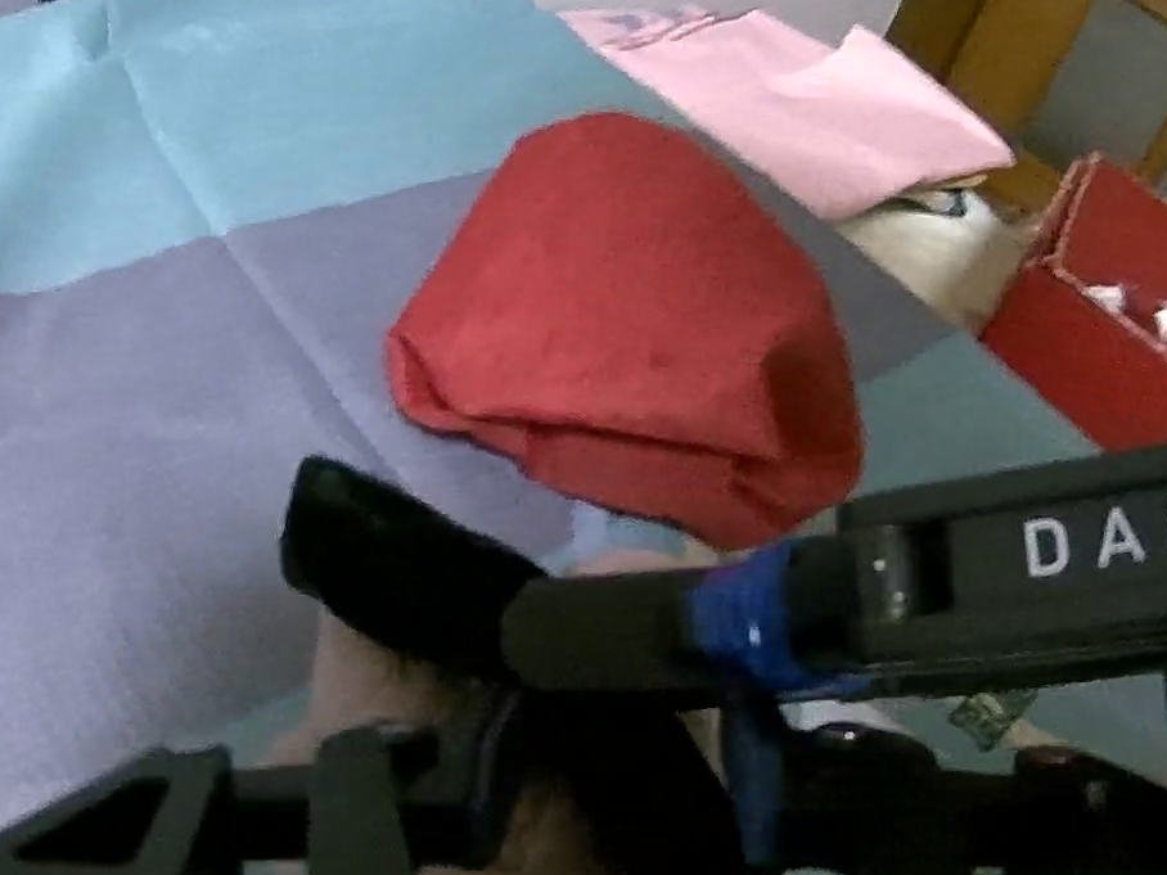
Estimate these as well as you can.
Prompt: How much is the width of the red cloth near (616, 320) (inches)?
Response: Maybe 4.9 inches.

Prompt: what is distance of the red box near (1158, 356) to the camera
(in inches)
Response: About 17.5 inches from the camera.

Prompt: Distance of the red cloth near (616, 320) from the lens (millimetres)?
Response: Roughly 234 millimetres from the viewpoint.

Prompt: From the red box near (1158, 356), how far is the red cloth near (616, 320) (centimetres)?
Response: approx 34.1 centimetres

